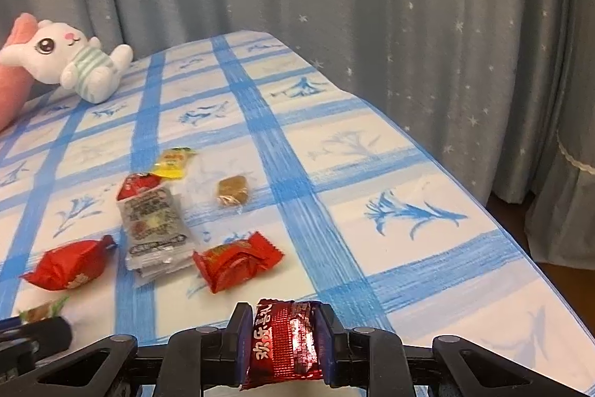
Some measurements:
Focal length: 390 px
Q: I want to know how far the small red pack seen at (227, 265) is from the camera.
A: approximately 209mm
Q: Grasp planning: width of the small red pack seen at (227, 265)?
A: approximately 23mm
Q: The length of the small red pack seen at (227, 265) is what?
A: approximately 45mm
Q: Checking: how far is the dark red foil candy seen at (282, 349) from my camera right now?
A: approximately 120mm
